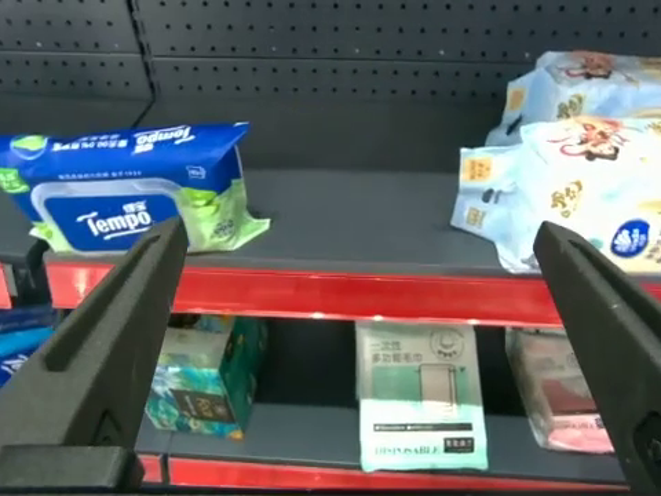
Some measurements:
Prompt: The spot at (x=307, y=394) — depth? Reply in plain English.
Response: The depth of the spot at (x=307, y=394) is 71.3 centimeters.

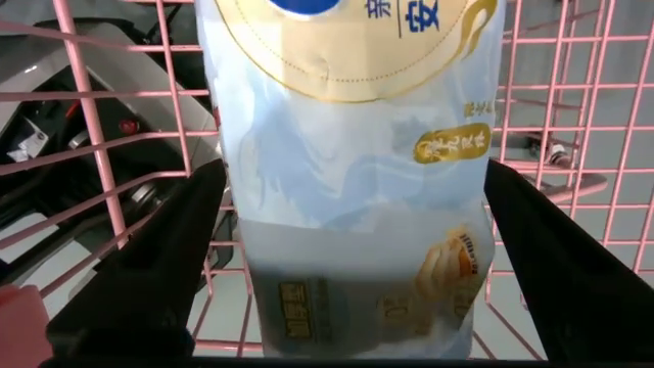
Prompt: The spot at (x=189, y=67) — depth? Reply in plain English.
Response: The depth of the spot at (x=189, y=67) is 62.5 centimeters.

